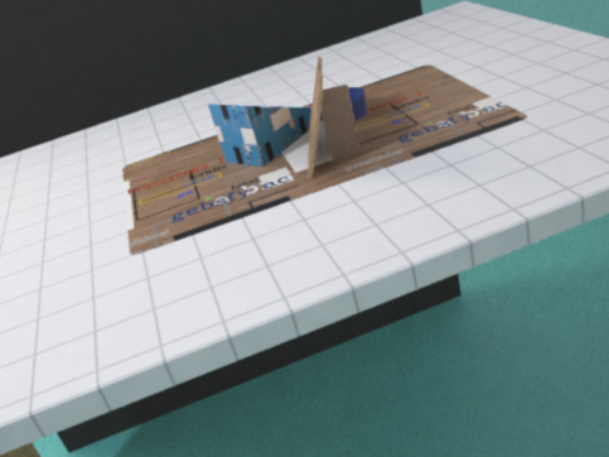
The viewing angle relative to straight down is 59 degrees.
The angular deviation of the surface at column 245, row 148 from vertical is 0 degrees.
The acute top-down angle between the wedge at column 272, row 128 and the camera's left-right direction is 54 degrees.
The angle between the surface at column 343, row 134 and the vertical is 0 degrees.
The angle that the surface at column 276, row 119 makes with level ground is 90 degrees.
